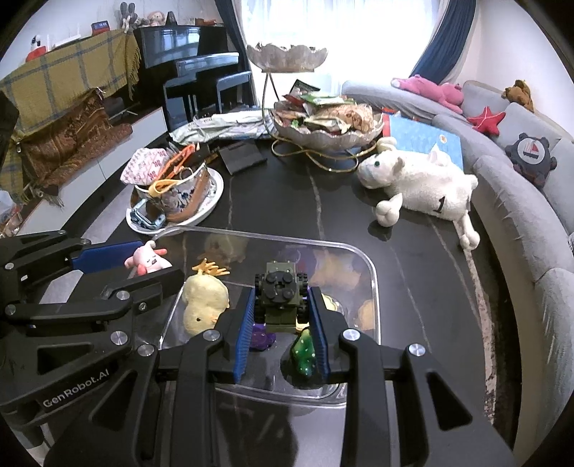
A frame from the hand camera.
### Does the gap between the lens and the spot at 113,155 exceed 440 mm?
Yes.

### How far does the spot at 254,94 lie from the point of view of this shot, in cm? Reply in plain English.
The range from the camera to the spot at 254,94 is 219.9 cm.

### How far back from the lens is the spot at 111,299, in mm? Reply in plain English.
From the lens, the spot at 111,299 is about 74 mm away.

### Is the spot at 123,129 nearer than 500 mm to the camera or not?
No.

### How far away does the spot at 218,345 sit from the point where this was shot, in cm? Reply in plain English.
From the viewpoint of this photo, the spot at 218,345 is 7.4 cm away.

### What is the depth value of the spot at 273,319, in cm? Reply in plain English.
The spot at 273,319 has a depth from the camera of 10.5 cm.

